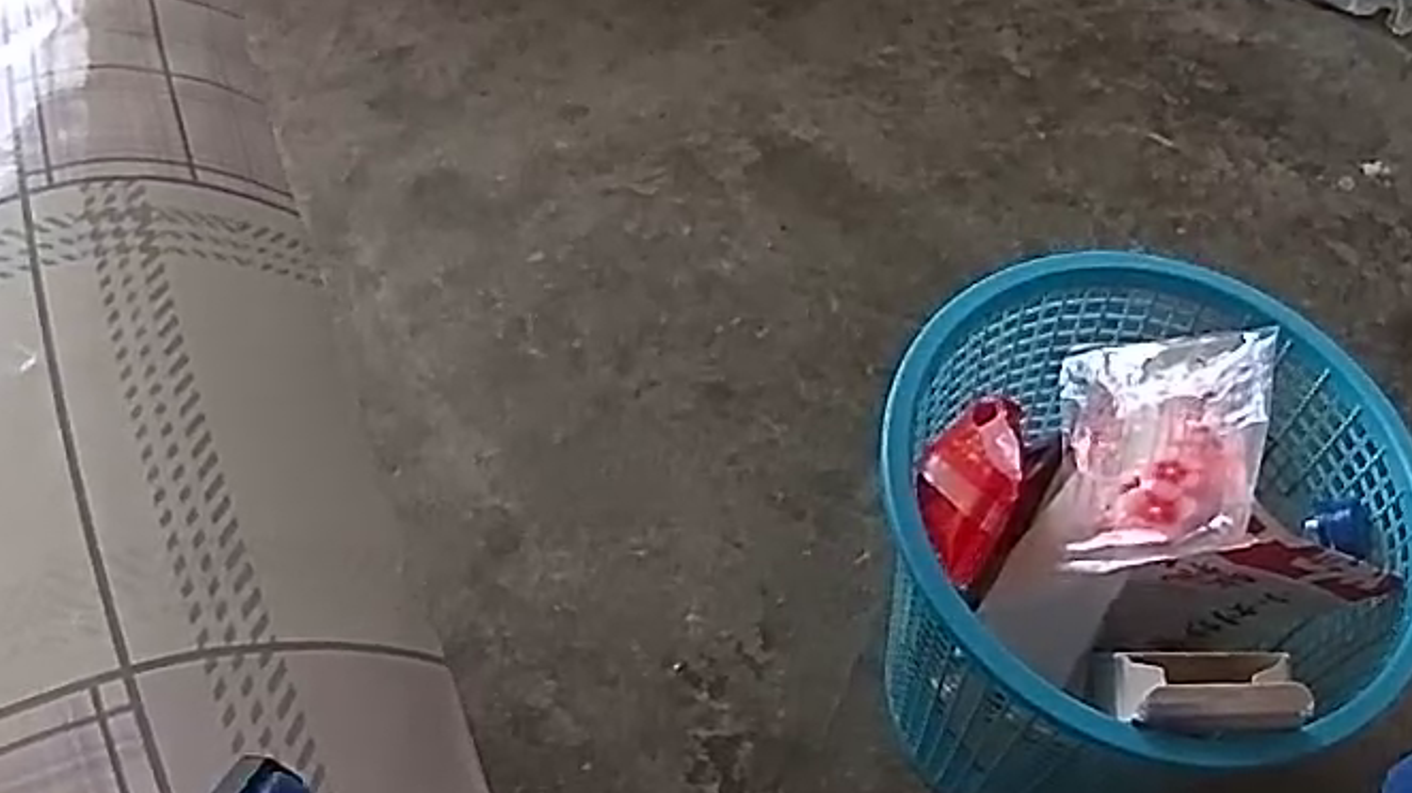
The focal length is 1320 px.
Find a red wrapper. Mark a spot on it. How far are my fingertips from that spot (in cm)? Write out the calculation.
Where the fingertips would meet: at (850, 767), depth ≈ 12.9 cm
Red wrapper: at (977, 491), depth ≈ 49.5 cm
Ahead = object depth - fingertip depth = 49.5 - 12.9 = 36.6 cm
Right of the fingertips ≈ 5.1 cm
Down from the fingertips ≈ -0.4 cm
Total distance = sqrt(ahead^2 + right^2 + down^2) = sqrt(36.6^2 + 5.1^2 + (-0.4)^2) = 37.0 cm
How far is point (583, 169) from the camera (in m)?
0.898
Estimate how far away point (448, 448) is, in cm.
75.0
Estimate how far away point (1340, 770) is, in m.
0.704
